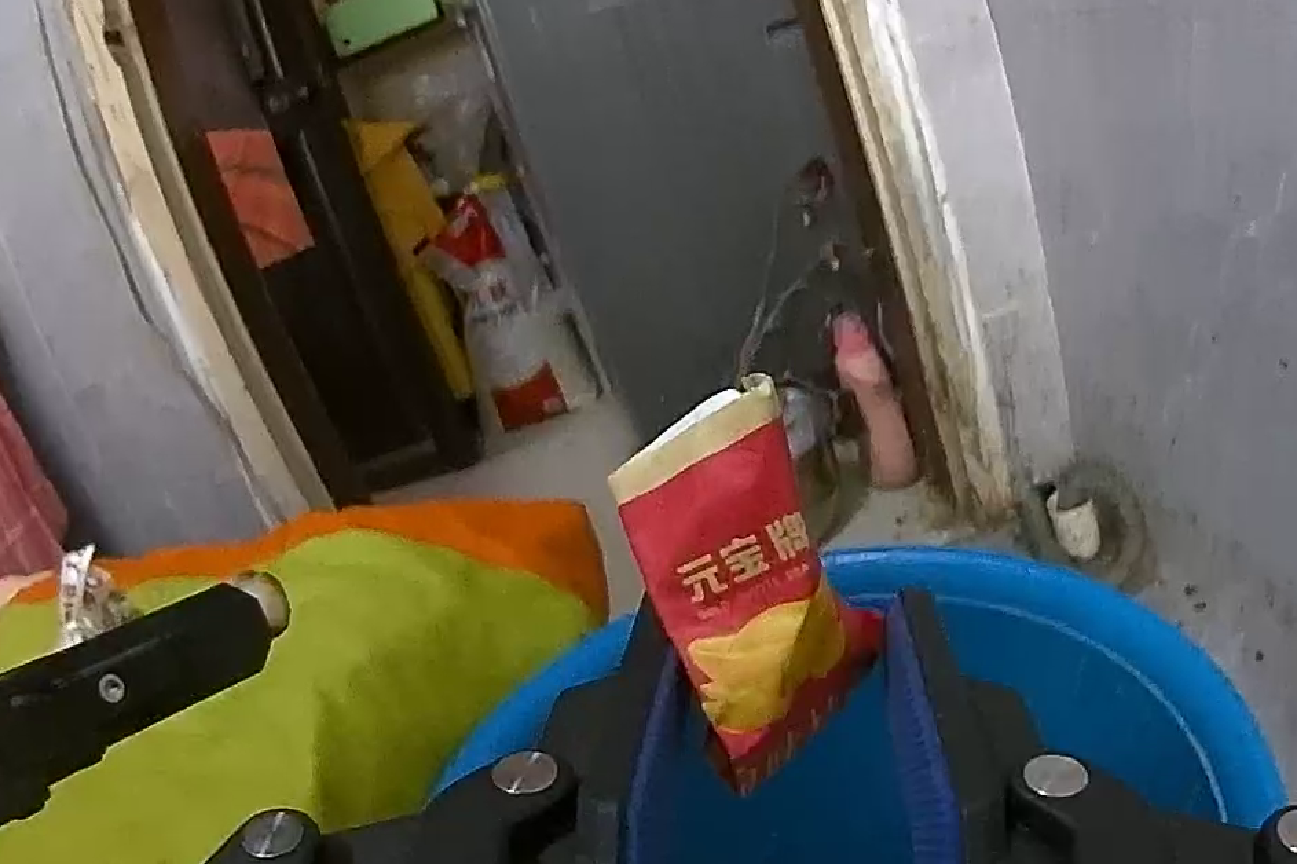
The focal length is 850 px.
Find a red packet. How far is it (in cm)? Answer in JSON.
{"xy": [764, 634], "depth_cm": 10.2}
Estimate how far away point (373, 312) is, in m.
1.459
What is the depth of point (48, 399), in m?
0.627
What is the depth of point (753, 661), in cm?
10.0
